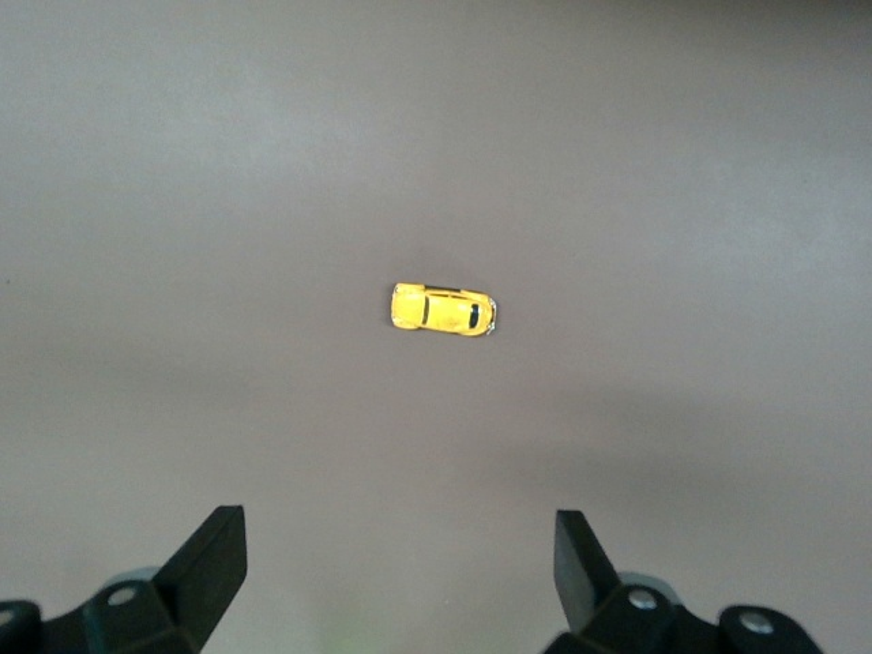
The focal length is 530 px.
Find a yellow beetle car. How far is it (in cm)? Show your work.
Position in the image: (461, 312)
Edges: (391, 304), (495, 315)
Apparent span = sqrt((495 - 391)^2 + (315 - 304)^2) = 105 px
True span ≈ 11.0 cm
Depth = focal length * true span / apparent span = 530 * 11.0 / 105 = 55.5 cm
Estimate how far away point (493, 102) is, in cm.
53.2
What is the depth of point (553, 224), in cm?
55.2
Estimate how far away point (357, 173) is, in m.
0.550
